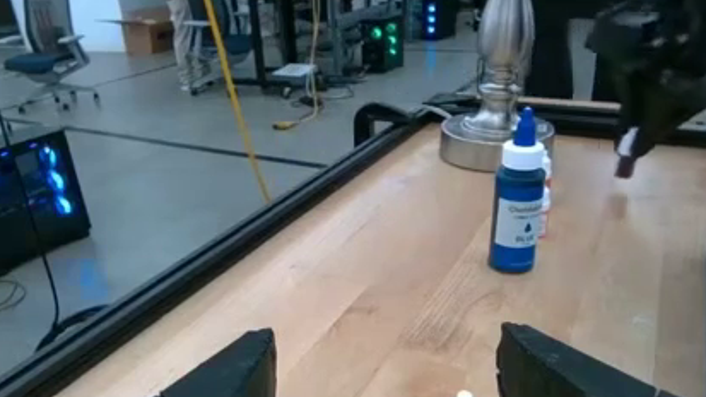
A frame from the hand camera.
Is the blue-labelled bottle near (518, 194)'s width bigger than 0.02 m? Reply YES or NO. Answer: YES
how long is the thing, the blue-labelled bottle near (518, 194) Answer: roughly 0.115 m
What's the camera depth reading for the blue-labelled bottle near (518, 194)? Answer: roughly 0.386 m
